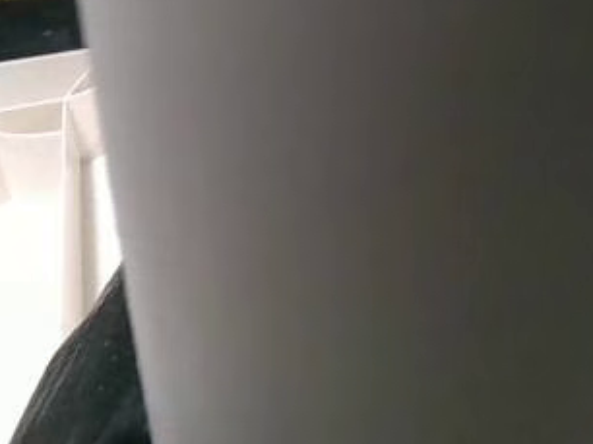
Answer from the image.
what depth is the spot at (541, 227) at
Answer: Approximately 4.8 centimeters.
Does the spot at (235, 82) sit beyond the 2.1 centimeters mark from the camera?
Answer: Yes.
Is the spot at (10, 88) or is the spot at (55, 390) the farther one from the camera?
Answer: It would be the spot at (10, 88).
